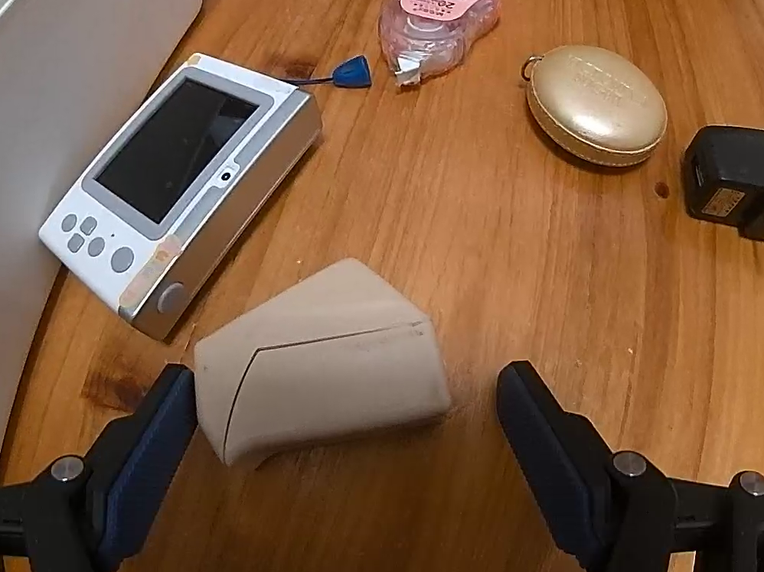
Question: In the frame, is the small blue tag to the right or to the left of the black plug adapter?
Answer: Left

Question: Does the pink correction tape dispenser have to move farther from or closer to the camera to get to the black plug adapter?
Answer: Closer

Question: Someone wants to drag the gold oval case @ (596, 117) to the dark screen. Do they drag it right or left in the picture?
Answer: Left

Question: The beige wedge-shaped case @ (321, 362) is where the pink correction tape dispenser needs to go. Does it have to move closer to the camera or farther from the camera?
Answer: Closer

Question: Toward the beige wedge-shaped case @ (321, 362), how far does the small blue tag @ (355, 71) need to go in each camera direction: left/right, up/down, forward/back? Report lengths in meters. No need to be exact.
Answer: 0.01 meters left, 0.09 meters down, 0.07 meters back

Question: Looking at the picture, would you say the pink correction tape dispenser is left or right of the beige wedge-shaped case @ (321, 362)?
Answer: Right

